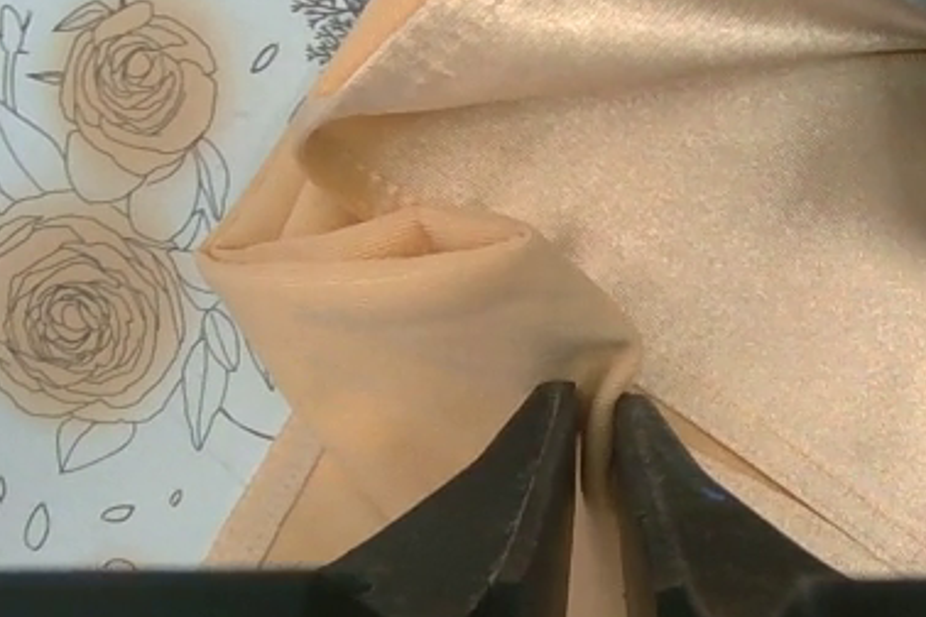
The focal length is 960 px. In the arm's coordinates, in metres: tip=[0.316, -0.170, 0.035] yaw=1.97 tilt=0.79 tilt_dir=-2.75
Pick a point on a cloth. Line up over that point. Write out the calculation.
Cloth: pixel (625, 140)
Where the gripper would land: (594, 411)
Gap right in the image ≈ 0.006 m
Gap up in the image ≈ 0.042 m
Image right, in the arm's axes = (cos(yaw), sin(yaw)) = (cos(1.97), sin(1.97)) = (-0.389, 0.921)
Image up, in the arm's axes = (-sin(yaw), cos(yaw)) = (-0.921, -0.389)
Move = gap right × image right + gap up × image up = 0.006 × (-0.389, 0.921) + 0.042 × (-0.921, -0.389) = (-0.041, -0.011) m
Goal = tip + move = (0.316, -0.170) + (-0.041, -0.011) = (0.275, -0.181) m
Length of the move = √((-0.041)² + (-0.011)²) = 0.042 m
Lined up already (within 0.02 m)? 0.042 ≥ 0.02, so no
